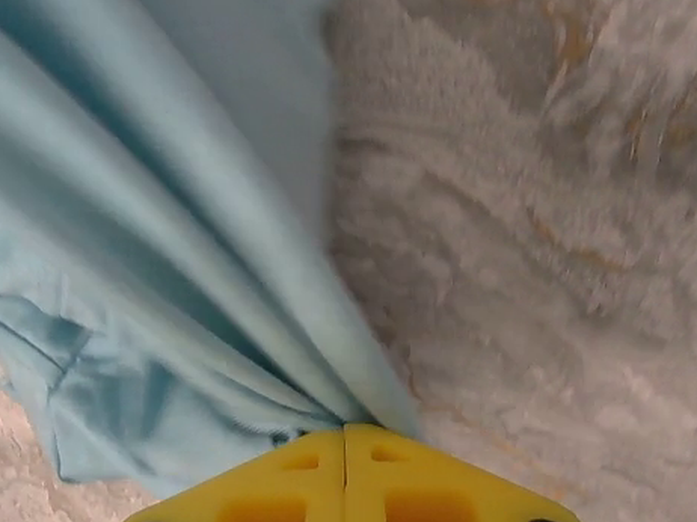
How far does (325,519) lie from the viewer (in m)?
0.066

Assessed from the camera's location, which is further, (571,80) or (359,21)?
(359,21)

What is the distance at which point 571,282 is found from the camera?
0.206 m

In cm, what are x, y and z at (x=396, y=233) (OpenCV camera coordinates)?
(1.8, -1.1, 23.0)

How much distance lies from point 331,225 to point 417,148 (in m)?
0.046

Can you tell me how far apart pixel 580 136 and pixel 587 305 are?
61 millimetres

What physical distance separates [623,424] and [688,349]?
0.105 feet

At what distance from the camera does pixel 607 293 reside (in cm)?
20.2

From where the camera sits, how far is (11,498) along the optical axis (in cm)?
27.5

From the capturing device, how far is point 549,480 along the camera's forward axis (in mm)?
200

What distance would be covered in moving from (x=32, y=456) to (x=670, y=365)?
0.270 m

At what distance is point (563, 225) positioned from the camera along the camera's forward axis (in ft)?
0.688

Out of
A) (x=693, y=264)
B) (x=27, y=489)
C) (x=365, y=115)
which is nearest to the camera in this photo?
(x=693, y=264)

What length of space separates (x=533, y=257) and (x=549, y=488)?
0.078m

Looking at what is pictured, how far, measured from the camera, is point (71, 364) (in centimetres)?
19.7

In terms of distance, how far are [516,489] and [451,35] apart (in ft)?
0.658

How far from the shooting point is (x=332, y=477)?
76 mm

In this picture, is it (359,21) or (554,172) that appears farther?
(359,21)

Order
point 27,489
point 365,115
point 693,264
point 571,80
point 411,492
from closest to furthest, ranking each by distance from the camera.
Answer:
point 411,492
point 693,264
point 571,80
point 365,115
point 27,489

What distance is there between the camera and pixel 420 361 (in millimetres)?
220

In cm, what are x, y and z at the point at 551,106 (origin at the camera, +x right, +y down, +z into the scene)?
(7.5, -5.7, 21.6)

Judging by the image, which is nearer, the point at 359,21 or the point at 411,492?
the point at 411,492

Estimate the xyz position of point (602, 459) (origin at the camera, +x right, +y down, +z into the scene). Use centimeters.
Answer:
(8.3, 6.5, 19.6)
